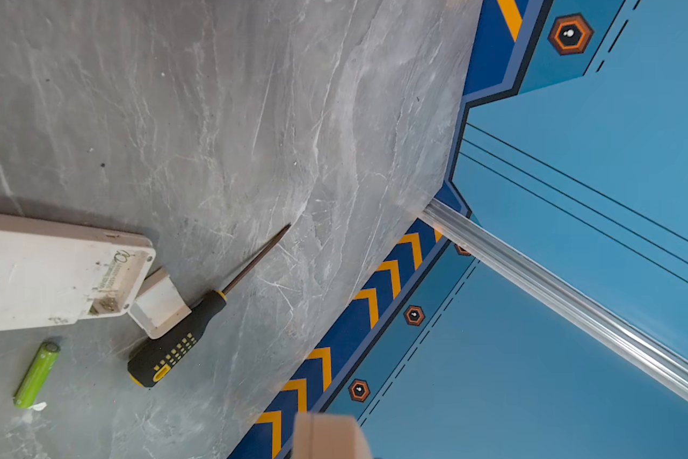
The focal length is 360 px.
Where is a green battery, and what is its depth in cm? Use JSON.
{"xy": [46, 356], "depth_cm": 22.7}
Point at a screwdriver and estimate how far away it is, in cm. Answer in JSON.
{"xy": [161, 352], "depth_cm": 29.4}
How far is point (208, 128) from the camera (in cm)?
23.4
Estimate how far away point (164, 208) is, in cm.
24.3
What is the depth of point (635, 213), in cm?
52.6
